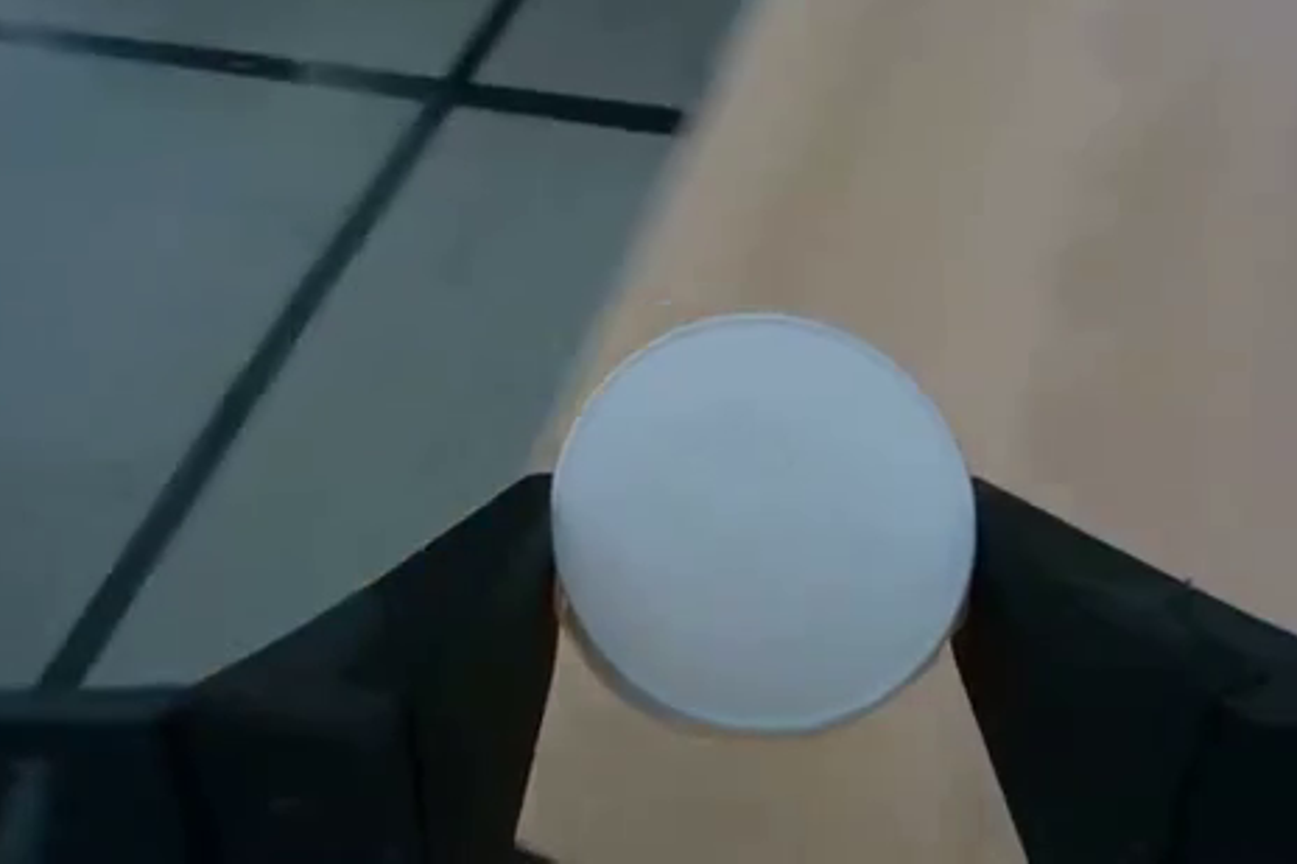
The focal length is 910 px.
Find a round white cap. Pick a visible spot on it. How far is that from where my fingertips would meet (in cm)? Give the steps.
Where the fingertips would meet: pixel (761, 528), depth ≈ 11.0 cm
Round white cap: pixel (761, 476), depth ≈ 9.3 cm
Ahead = object depth − fingertip depth = 9.3 − 11.0 = -1.7 cm
Right of the fingertips ≈ -0.1 cm
Down from the fingertips ≈ -0.8 cm
Straight-line distance = √(ahead² + right² + down²) = √((-1.7)² + (-0.1)² + (-0.8)²) = 1.9 cm
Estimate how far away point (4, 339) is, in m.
1.724
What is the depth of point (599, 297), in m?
1.536
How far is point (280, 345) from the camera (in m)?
1.599
